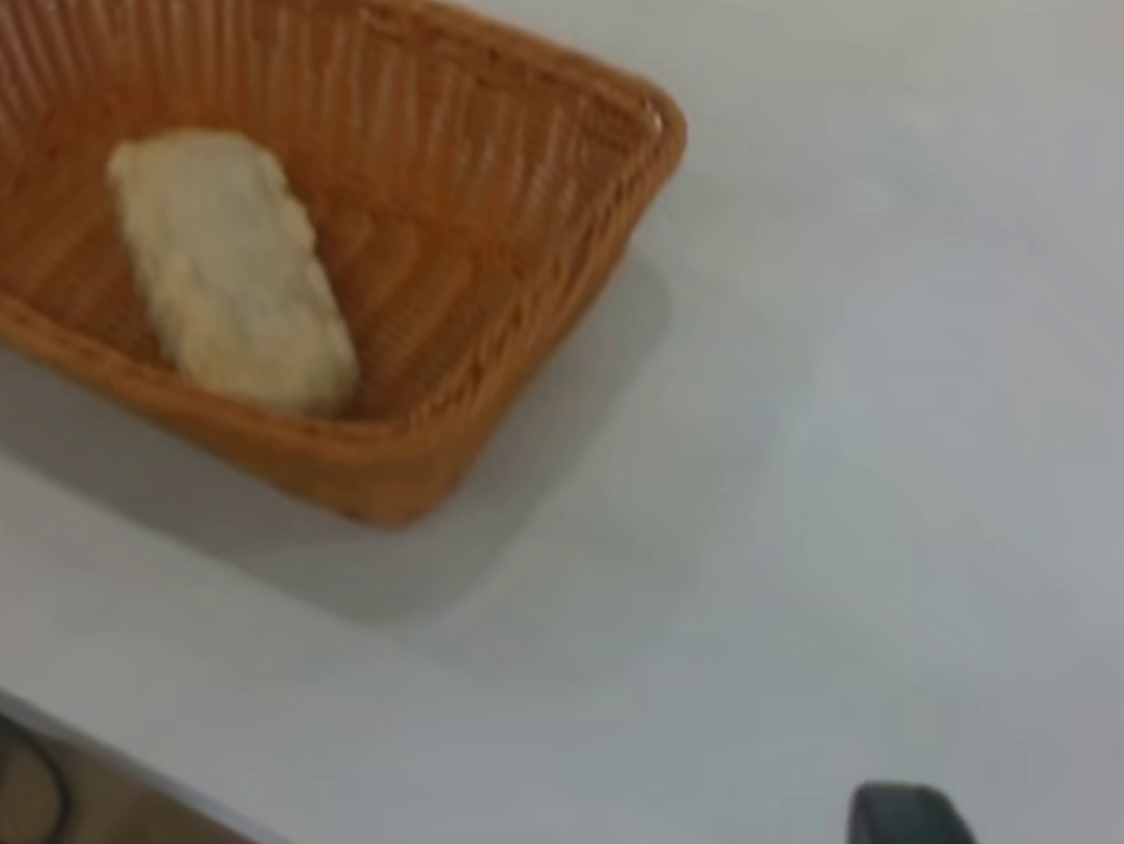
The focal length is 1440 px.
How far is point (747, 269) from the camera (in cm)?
58.2
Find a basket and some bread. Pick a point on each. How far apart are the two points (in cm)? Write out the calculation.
Basket: at (488, 229), depth: about 56.6 cm
Bread: at (231, 267), depth: about 49.9 cm
Gap across the image: about 9.0 cm
Depth gap = 56.6 - 49.9 = 6.7 cm
Distance = sqrt(gap across the image^2 + depth gap^2) = sqrt(9.0^2 + 6.7^2) = 11.2 cm
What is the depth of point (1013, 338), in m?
0.565
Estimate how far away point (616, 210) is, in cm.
47.1
